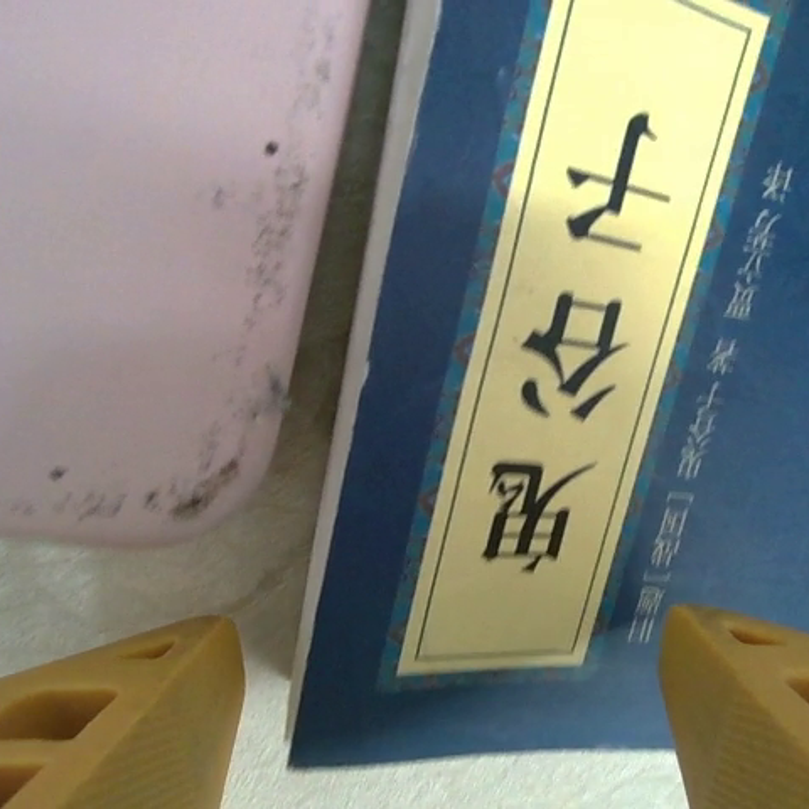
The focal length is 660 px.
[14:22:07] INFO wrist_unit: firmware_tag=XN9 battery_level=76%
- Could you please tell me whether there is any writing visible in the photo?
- Yes, there is.
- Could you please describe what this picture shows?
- Two yellow-orange gripper fingers are positioned over a pale surface holding a blue book with a cream title panel of Chinese characters, beside a scuffed pale pink flat object with rounded corners.
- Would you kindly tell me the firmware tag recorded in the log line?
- The firmware tag is XN9.
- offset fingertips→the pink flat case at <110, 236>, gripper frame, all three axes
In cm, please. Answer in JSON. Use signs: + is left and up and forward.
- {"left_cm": 4, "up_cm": 6, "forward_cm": 0}
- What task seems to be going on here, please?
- Possibly picking up a book
